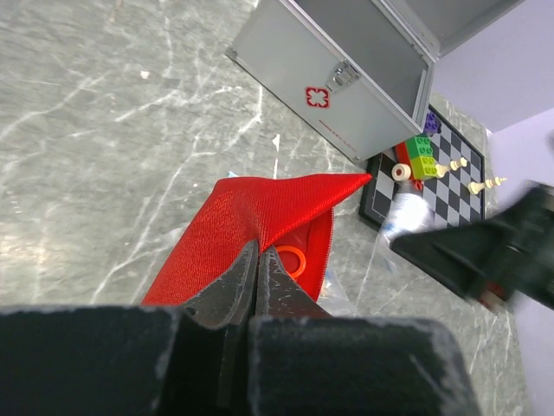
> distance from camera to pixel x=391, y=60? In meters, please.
Roughly 0.525m.
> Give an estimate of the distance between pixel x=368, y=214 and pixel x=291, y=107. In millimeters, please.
188mm or so.
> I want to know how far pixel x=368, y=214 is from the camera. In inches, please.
It's roughly 19.1in from the lens.
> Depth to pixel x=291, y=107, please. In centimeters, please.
Looks like 47.7cm.
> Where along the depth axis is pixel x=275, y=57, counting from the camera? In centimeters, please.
It's about 41.9cm away.
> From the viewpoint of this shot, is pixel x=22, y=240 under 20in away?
yep
